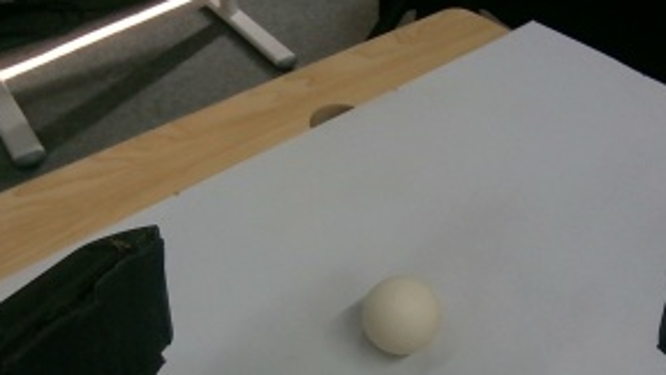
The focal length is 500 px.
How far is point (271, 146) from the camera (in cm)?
40.1
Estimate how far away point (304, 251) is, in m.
0.307
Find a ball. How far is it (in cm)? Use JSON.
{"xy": [403, 313], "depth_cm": 24.5}
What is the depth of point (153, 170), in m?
0.377
